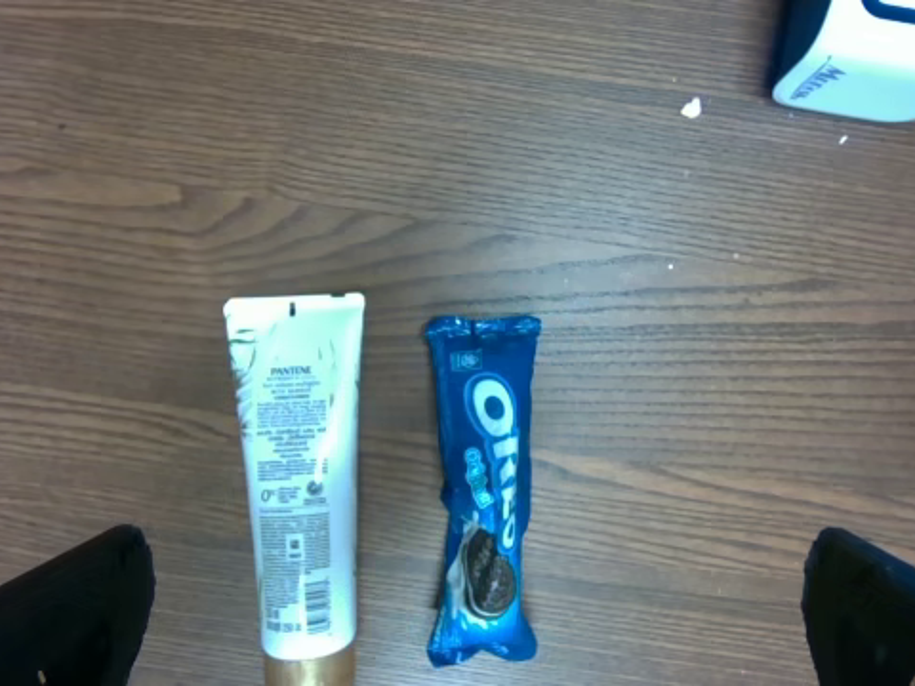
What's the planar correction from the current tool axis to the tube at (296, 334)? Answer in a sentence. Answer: Move the gripper 9.5 cm to the left and 7.1 cm down.
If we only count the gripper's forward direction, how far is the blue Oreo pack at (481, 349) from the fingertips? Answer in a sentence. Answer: To be level with the blue Oreo pack, the gripper must still advance 22.3 cm.
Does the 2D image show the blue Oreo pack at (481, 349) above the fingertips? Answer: Yes.
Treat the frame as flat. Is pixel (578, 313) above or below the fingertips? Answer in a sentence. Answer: Pixel (578, 313) appears above the fingertips in the frame.
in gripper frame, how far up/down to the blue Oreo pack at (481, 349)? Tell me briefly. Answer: The gripper should go 7.4 cm down.
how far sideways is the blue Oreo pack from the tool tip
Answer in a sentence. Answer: With respect to the gripper tips, the lateral displacement of the blue Oreo pack is 0.5 cm to the right.
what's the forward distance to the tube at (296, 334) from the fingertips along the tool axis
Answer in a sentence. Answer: The approach depth from the fingertips to the tube at (296, 334) is about 23.5 cm.
